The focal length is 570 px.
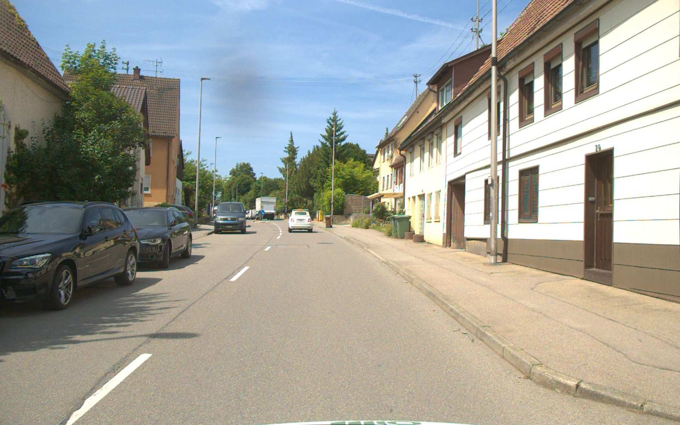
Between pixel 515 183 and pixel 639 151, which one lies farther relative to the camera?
pixel 515 183

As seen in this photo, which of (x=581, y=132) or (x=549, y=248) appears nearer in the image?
(x=581, y=132)

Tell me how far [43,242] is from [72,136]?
1360cm

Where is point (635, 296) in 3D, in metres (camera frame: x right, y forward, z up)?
(4.41, 8.71, -1.27)

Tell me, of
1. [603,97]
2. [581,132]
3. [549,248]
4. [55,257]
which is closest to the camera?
[55,257]

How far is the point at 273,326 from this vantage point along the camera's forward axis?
7.56 metres

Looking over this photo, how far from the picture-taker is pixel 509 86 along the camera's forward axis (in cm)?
1499

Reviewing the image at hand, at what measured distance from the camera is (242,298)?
981 centimetres

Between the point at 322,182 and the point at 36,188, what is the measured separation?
175ft

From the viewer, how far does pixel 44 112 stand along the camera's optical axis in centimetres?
1982

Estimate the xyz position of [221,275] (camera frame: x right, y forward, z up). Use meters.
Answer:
(-2.84, 13.04, -1.44)

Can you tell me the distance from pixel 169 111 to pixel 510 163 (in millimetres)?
39389

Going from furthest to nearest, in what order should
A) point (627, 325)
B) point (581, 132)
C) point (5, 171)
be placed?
point (5, 171) > point (581, 132) > point (627, 325)

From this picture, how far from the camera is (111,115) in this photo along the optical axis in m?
20.8

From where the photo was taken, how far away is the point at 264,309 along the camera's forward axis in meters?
8.74

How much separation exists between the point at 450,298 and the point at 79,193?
14.0 metres

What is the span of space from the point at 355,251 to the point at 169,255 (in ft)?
27.6

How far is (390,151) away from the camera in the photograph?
1946 inches

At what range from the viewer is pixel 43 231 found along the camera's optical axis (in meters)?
10.3

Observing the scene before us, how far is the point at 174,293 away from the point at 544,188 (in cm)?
811

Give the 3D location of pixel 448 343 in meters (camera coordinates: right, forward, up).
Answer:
(1.22, 6.77, -1.52)

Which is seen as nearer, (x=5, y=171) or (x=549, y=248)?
(x=549, y=248)

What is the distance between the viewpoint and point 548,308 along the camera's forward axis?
8165mm
